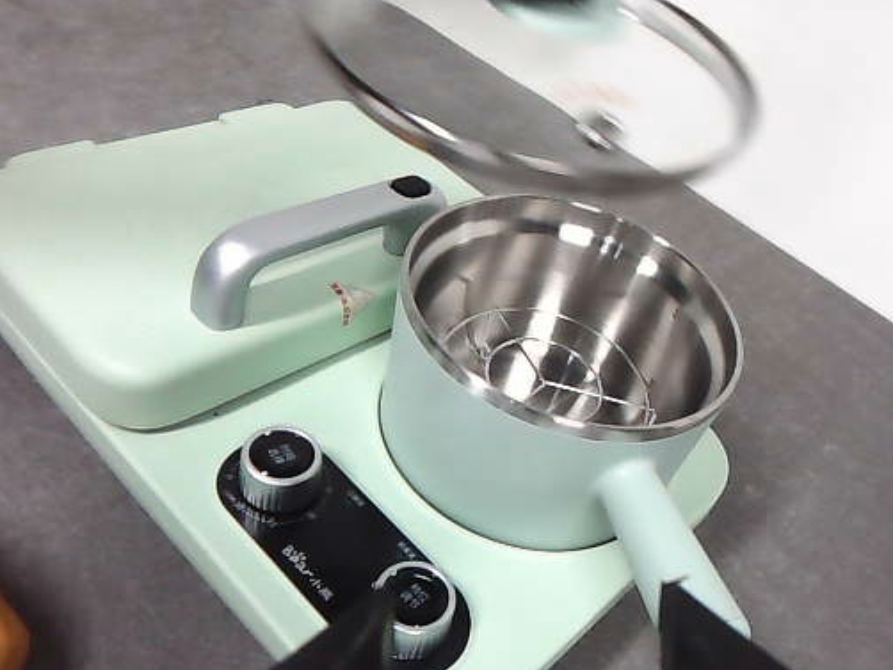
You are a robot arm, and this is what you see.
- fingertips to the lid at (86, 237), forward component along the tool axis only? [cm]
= 27.6
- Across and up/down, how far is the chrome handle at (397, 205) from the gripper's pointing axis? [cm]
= left 6.2, then up 2.8
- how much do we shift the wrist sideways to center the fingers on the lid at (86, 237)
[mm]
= left 204
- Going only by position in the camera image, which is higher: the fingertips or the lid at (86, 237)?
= the lid at (86, 237)
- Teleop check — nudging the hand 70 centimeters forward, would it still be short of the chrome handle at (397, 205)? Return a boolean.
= false
